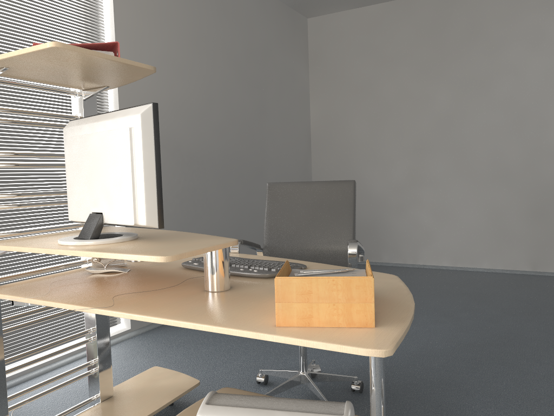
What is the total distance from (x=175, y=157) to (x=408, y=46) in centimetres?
307

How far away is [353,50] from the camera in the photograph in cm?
562

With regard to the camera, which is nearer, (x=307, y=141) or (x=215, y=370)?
(x=215, y=370)

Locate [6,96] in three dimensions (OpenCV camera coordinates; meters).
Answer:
(-1.49, -0.62, 2.65)

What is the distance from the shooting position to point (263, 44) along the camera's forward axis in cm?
494

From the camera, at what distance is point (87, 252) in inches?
52.2

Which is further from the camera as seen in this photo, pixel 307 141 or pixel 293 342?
pixel 307 141

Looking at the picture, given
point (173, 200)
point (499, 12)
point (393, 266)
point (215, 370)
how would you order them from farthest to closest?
point (393, 266) → point (499, 12) → point (173, 200) → point (215, 370)

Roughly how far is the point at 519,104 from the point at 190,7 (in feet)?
10.9

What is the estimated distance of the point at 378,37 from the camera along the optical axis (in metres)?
5.47

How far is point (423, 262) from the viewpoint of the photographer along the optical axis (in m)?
5.41

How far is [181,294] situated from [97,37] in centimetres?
239

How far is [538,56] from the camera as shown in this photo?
4.72m

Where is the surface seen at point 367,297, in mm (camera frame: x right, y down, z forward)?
(204, 201, 1078)

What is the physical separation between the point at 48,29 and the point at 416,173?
154 inches

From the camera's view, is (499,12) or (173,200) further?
(499,12)

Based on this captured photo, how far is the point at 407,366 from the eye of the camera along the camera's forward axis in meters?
2.67

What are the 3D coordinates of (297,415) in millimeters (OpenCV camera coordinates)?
(55, 561, 1301)

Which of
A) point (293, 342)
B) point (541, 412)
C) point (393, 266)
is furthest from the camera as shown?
point (393, 266)

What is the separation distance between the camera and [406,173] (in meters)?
5.43

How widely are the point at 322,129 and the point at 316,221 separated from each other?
3.55 m

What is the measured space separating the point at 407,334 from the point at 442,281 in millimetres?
1683

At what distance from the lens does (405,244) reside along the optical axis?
216 inches
